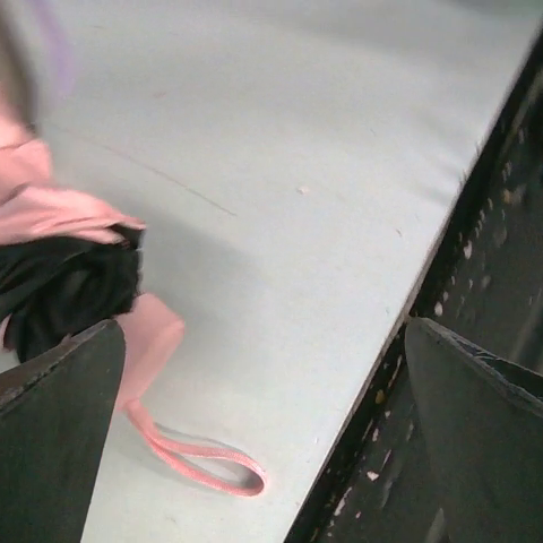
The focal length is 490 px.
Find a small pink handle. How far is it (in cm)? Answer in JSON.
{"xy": [167, 447], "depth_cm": 23.8}
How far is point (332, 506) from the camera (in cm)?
22.3
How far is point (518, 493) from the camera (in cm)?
8.3
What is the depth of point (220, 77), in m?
0.277
